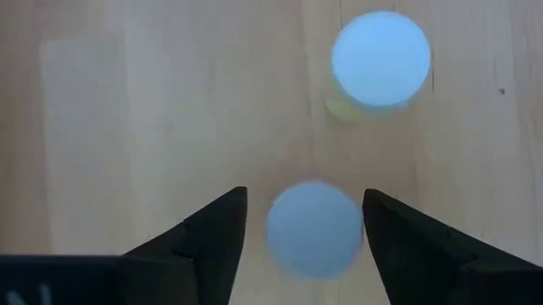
Operator: From this vantage point, how far off is the pink-topped bottle seen at (314, 230)? Round it.
Robot: 3 inches
Operator: How much larger is the depth of the spot at (499, 198) than that of the yellow-green bottle seen at (380, 63)? Round it.
Robot: 2 inches
Operator: Looking at this photo, would you say the spot at (402, 57) is nearer to the camera than the spot at (227, 143)? (yes/no)
Robot: yes
